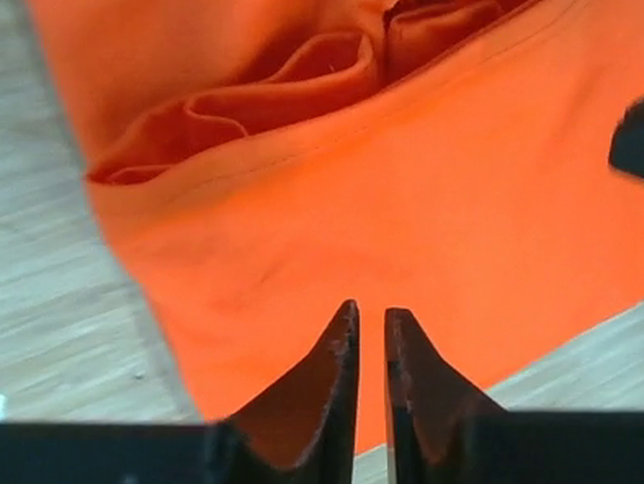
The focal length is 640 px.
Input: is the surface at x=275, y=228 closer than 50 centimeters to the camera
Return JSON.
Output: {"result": true}
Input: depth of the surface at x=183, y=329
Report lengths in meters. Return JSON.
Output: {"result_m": 0.211}
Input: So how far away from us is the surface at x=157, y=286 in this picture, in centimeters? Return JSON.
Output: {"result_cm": 19.7}
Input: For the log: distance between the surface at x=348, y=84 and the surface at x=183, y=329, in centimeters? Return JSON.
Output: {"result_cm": 9.4}
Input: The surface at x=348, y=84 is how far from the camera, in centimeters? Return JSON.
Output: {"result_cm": 18.0}
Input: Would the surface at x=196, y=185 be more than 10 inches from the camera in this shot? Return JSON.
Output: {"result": false}
